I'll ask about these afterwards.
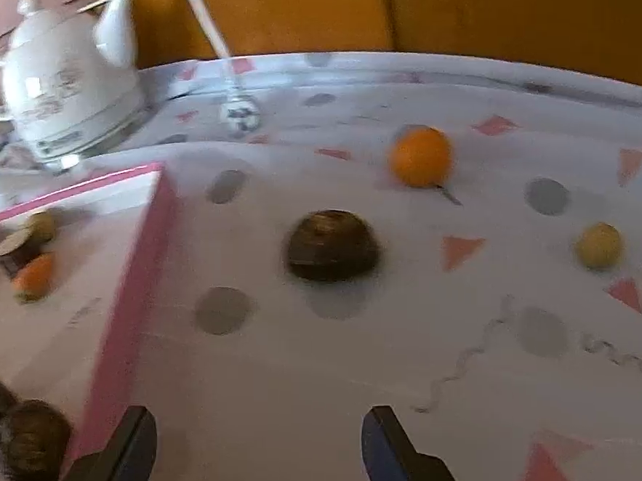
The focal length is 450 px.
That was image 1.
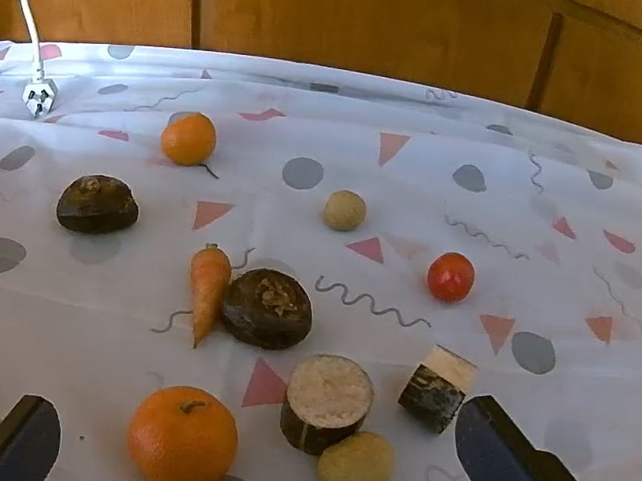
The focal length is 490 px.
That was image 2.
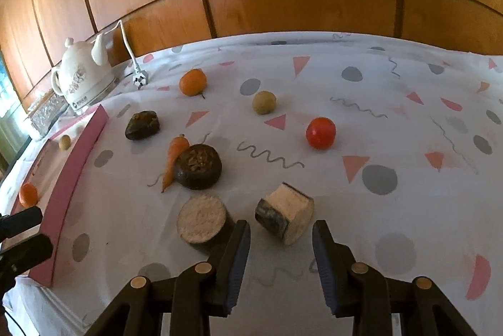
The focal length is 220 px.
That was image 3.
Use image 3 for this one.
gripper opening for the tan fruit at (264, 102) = 2.6 cm.
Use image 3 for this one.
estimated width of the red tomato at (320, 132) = 2.6 cm.
